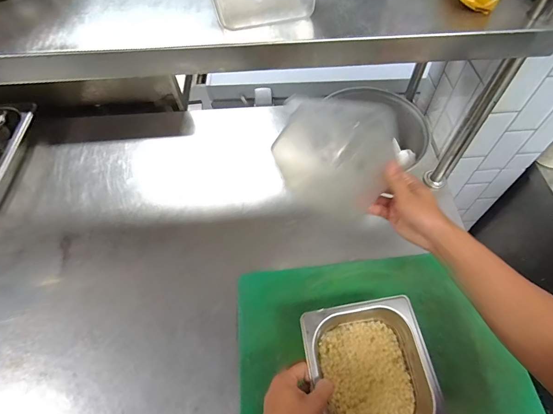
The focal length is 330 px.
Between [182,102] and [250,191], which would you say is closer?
[250,191]

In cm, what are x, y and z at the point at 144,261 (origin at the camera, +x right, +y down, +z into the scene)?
(-24.5, 10.0, 64.5)

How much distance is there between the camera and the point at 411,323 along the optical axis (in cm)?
46.2

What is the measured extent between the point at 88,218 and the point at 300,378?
527 mm

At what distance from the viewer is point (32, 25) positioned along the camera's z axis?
49.1 cm

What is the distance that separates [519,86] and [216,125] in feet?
2.117

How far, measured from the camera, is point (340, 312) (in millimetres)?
474

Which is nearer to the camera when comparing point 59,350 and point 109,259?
point 59,350

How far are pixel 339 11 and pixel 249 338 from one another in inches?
19.63

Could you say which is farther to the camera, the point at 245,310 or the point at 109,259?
the point at 109,259

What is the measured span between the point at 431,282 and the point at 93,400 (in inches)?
22.69

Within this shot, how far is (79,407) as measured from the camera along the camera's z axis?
0.542 m

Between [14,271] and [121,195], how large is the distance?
22.3 centimetres

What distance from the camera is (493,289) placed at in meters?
0.388

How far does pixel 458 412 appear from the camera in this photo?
49.4 centimetres

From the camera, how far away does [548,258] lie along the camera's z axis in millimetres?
674

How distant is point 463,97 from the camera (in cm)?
61.0

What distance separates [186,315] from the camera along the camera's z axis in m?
0.589

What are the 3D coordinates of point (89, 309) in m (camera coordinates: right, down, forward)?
(-0.324, 0.177, 0.614)

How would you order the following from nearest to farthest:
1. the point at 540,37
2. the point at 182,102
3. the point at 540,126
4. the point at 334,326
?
the point at 540,37 → the point at 334,326 → the point at 540,126 → the point at 182,102

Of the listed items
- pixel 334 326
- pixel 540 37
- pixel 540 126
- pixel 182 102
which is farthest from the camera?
pixel 182 102

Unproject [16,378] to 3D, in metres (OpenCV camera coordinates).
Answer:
(-0.403, 0.267, 0.565)

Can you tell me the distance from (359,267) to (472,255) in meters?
0.224
